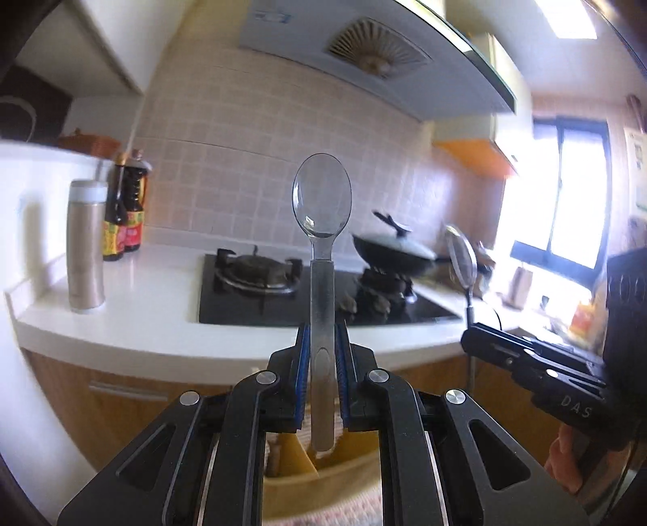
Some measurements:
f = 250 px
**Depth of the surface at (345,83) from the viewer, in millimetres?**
~795 mm

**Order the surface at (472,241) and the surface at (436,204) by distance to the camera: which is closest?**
the surface at (436,204)

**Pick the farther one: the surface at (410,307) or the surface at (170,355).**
the surface at (410,307)

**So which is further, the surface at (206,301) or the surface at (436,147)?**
the surface at (436,147)

